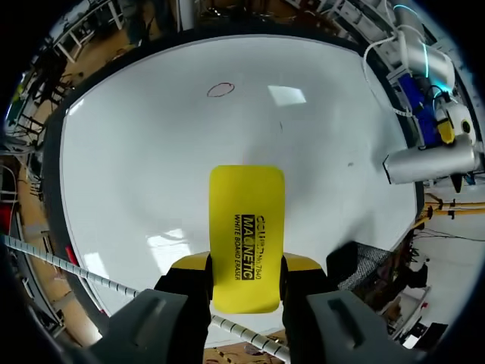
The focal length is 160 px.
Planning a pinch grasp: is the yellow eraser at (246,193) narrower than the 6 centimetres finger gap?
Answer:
Yes
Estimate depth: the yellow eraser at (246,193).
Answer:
Roughly 9.9 centimetres
